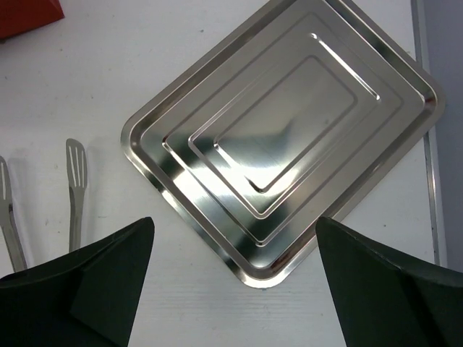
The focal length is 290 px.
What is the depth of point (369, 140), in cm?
35.4
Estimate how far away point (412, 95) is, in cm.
36.4
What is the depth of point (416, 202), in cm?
34.8
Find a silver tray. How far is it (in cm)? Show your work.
Pixel: (277, 131)
Opposite edges: (185, 220), (378, 27)
Span in the image = √((378 − 185)² + (220 − 27)²) = 273 px
Real span ≈ 34.7 cm
Depth = focal length × real span ÷ span in the image = 290 × 34.7 ÷ 273 = 36.9 cm
